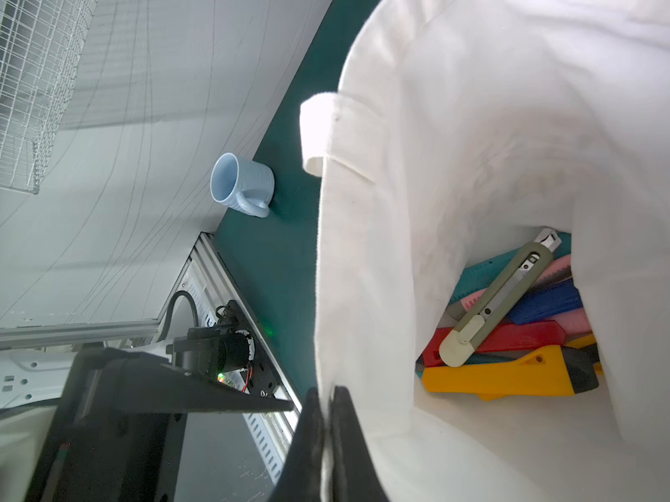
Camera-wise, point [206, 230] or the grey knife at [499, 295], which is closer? grey knife at [499, 295]
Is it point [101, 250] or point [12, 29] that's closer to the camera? point [12, 29]
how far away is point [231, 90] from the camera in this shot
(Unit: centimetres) 52.7
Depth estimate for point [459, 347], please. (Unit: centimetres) 31.7
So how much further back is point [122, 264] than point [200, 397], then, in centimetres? 46.3
